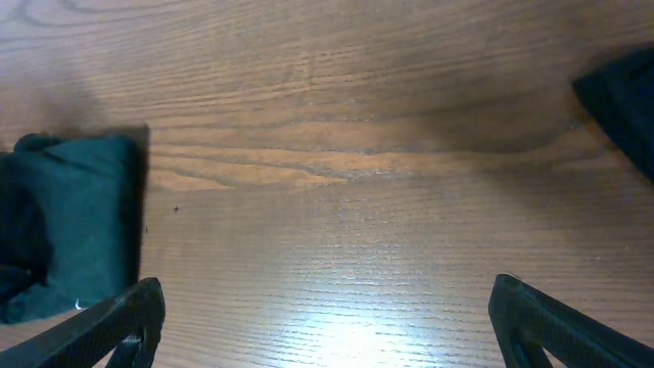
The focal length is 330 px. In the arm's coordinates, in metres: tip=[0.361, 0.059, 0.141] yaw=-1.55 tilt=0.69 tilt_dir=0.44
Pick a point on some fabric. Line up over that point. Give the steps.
Fabric: at (68, 179)
Spot straight below the gripper: (393, 270)
Error right in the picture ≈ -0.305 m
Error up in the picture ≈ 0.078 m
Picture right, in the arm's axes = (cos(yaw), sin(yaw)) = (cos(-1.55), sin(-1.55)) = (0.021, -1.000)
Picture up, in the arm's axes = (-sin(yaw), cos(yaw)) = (1.000, 0.021)
Move = error right × picture right + error up × picture up = -0.305 × (0.021, -1.000) + 0.078 × (1.000, 0.021) = (0.072, 0.307) m
Goal = tip + move = (0.361, 0.059) + (0.072, 0.307) = (0.433, 0.366) m
Distance to move = √(0.072² + 0.307²) = 0.315 m
Lined up already (within 0.02 m)? 0.315 ≥ 0.02, so no
